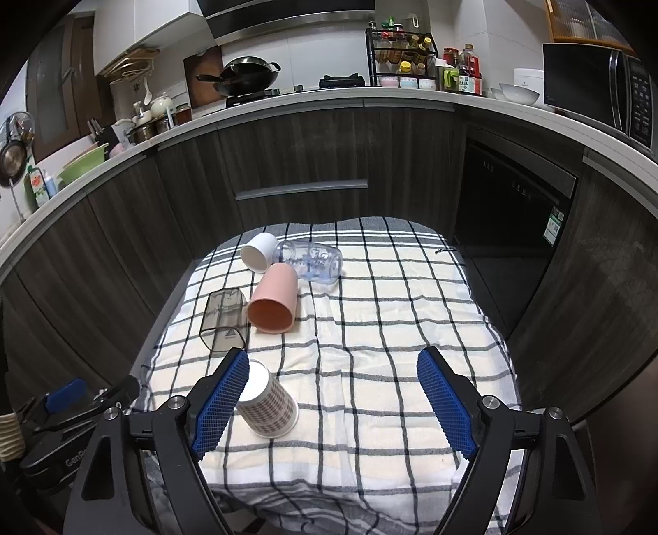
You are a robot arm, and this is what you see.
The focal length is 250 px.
greater camera distance (pixel [399, 234], pixel [307, 371]) - Pixel [399, 234]
real distance pixel [347, 370] to pixel [156, 164] - 125.3 centimetres
pixel [318, 174] → pixel [399, 234] length - 57.1 centimetres
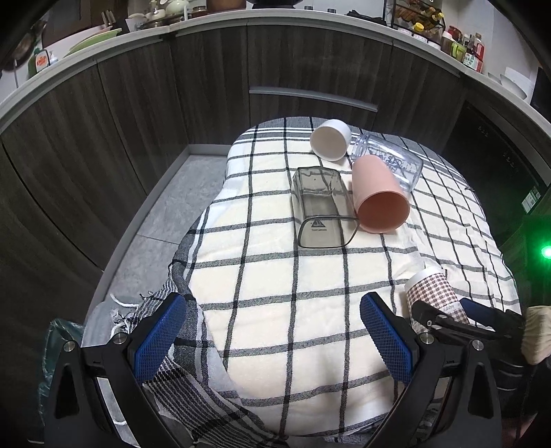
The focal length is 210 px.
greater camera distance (pixel [267, 283], pixel [125, 288]) - Pixel [125, 288]
real distance pixel [381, 198] to pixel [278, 315] - 20.6 centimetres
pixel [446, 184] → pixel [267, 283] length - 45.2 centimetres
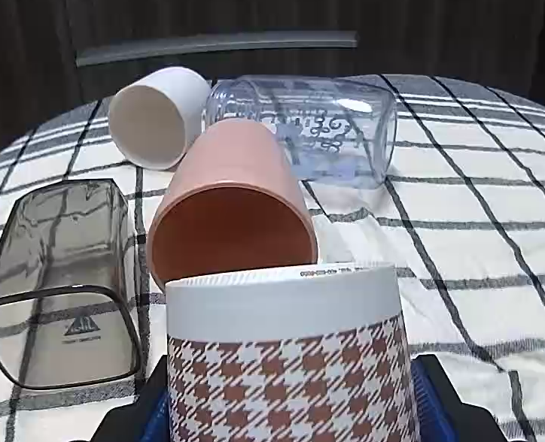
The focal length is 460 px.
greater camera distance (pixel [470, 164], pixel [257, 210]) - Pixel [470, 164]
real distance pixel [531, 136] to pixel [381, 282] - 37.6 centimetres
pixel [470, 164] → pixel [257, 210] length - 20.7 centimetres
